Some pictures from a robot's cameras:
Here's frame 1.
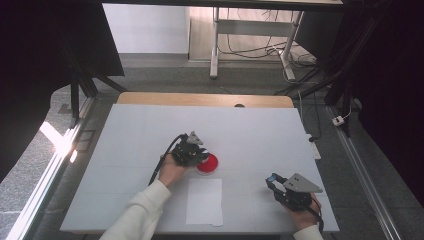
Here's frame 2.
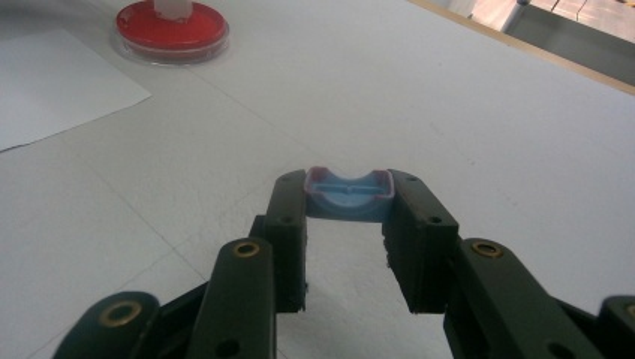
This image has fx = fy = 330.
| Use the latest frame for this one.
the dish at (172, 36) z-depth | 8.9 inches |
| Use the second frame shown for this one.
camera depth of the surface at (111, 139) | 6.8 inches |
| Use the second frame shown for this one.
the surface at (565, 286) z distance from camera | 6.3 inches |
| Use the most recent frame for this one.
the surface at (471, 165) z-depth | 8.2 inches |
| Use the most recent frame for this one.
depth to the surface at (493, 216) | 7.2 inches |
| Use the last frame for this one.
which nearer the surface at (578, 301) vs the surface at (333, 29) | The surface at (578, 301) |
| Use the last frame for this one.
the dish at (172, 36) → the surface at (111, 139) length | 3.8 inches |
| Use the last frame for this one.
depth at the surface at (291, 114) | 8.4 inches |
